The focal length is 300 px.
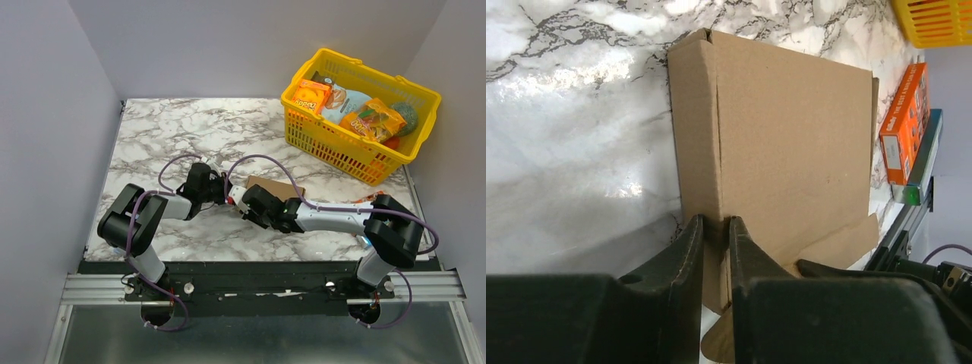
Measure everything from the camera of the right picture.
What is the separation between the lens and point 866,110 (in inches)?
10.11

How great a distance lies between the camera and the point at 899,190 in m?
0.46

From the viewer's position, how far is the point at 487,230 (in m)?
0.10

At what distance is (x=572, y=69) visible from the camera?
116 millimetres

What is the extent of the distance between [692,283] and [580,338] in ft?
0.20

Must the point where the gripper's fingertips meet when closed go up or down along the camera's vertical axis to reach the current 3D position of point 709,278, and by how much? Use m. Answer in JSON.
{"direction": "down", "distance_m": 0.029}

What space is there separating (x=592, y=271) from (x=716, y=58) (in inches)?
4.26

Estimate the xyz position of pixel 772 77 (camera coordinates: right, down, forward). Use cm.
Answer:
(2.2, -5.8, 15.8)

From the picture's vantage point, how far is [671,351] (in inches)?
2.72

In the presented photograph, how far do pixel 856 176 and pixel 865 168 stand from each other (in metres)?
0.02

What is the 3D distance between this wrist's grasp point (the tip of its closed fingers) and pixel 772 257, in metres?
0.05

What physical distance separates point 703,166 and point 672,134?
0.088 feet

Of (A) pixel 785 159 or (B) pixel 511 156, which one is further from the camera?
(A) pixel 785 159

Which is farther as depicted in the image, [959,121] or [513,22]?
[959,121]

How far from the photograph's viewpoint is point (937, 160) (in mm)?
654

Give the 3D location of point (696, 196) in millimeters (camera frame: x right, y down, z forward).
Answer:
(-17, 5, 150)

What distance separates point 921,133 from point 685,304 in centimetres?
52.3

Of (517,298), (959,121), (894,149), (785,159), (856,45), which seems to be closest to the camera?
(517,298)

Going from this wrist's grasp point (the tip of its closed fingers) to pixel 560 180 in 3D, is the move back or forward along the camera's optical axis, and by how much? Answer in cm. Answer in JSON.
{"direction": "back", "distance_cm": 3.3}

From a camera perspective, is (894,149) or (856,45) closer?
(856,45)

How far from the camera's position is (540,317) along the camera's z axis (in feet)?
0.10

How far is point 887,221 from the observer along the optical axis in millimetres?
465

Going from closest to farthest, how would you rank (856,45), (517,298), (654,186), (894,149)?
(517,298) < (654,186) < (856,45) < (894,149)

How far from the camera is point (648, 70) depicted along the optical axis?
0.458 ft

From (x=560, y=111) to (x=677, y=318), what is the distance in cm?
9.3

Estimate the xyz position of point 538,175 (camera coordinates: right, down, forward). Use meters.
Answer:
(-0.073, -0.004, 0.111)

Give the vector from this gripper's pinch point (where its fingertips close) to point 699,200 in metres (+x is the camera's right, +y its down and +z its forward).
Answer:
(-0.009, -0.011, 0.000)
